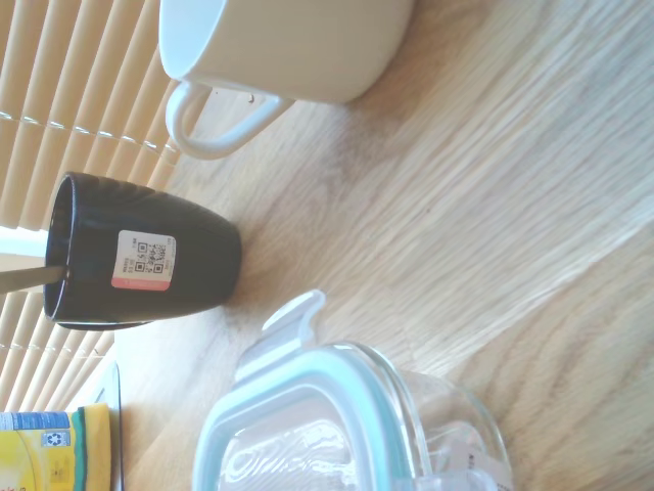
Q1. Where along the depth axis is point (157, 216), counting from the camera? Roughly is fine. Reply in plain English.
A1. I'd say 34 centimetres.

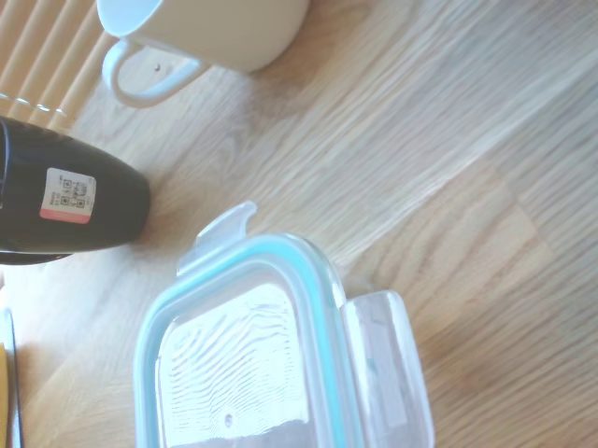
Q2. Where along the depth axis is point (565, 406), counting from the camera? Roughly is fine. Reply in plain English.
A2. I'd say 19 centimetres.

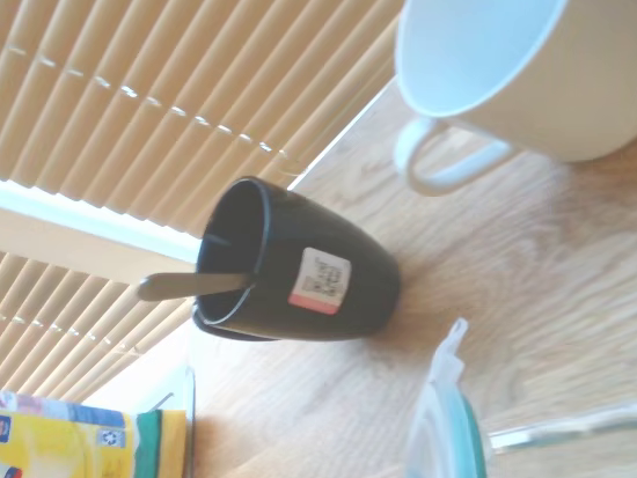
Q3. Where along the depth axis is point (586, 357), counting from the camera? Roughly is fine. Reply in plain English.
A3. I'd say 29 centimetres.

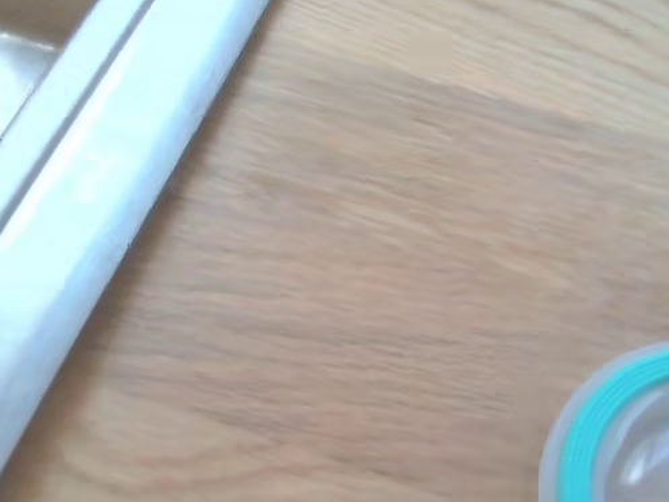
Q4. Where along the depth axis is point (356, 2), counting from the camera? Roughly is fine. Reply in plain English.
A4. I'd say 23 centimetres.

